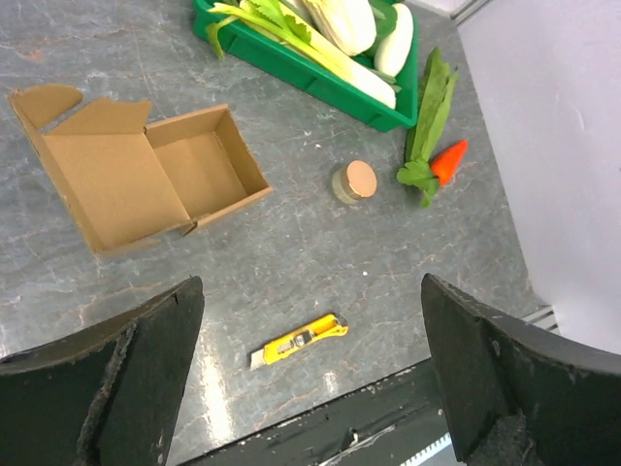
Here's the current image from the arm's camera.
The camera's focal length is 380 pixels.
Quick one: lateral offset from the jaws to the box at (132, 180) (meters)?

0.160 meters to the left.

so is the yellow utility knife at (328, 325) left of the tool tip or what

No.

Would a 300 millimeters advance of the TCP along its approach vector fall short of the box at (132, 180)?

No.

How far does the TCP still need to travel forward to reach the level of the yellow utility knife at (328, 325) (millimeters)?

Approx. 149 millimeters.

